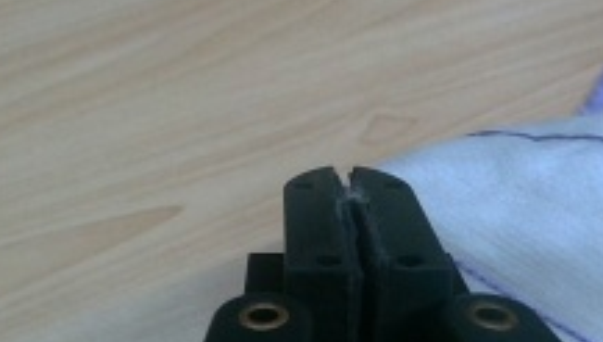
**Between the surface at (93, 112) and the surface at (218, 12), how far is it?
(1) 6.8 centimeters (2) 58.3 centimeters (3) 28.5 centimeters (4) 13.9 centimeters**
1

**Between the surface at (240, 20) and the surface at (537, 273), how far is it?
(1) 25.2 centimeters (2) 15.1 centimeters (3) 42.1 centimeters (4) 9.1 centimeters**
2

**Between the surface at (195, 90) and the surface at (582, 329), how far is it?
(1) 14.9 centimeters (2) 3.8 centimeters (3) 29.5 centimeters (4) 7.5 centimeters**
1

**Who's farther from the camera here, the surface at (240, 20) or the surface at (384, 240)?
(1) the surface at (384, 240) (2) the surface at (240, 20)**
2

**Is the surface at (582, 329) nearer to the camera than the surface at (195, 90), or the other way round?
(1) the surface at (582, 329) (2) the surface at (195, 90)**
1

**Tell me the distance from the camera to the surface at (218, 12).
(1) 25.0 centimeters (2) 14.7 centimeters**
1

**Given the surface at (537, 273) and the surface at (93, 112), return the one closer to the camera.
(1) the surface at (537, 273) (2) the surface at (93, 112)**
1

